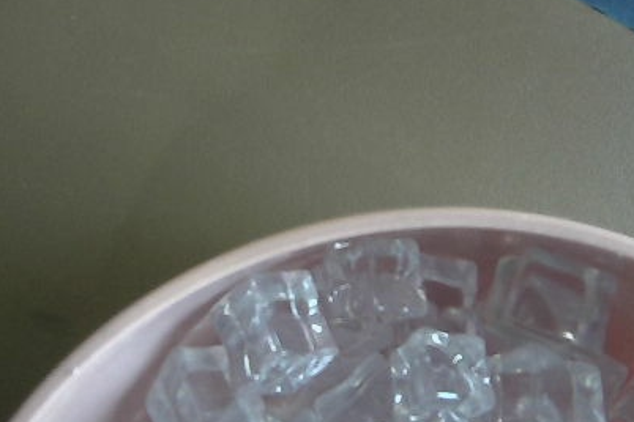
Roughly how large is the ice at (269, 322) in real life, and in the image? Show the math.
Physical size ~ 3.0 cm
Opposite edges: (254, 278), (294, 389)
Size in pixels = sqrt((294 - 254)**2 + (389 - 278)**2) = 118 px
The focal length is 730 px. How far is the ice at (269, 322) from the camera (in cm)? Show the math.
Distance = focal length * physical size / size in pixels = 730 * 3.0 / 118 = 18.6 cm
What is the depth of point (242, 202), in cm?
23.1
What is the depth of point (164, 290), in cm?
13.3
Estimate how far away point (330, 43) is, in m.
0.23
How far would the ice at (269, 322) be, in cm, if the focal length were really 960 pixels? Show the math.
Distance = focal length * physical size / size in pixels = 960 * 3.0 / 118 = 24.4 cm
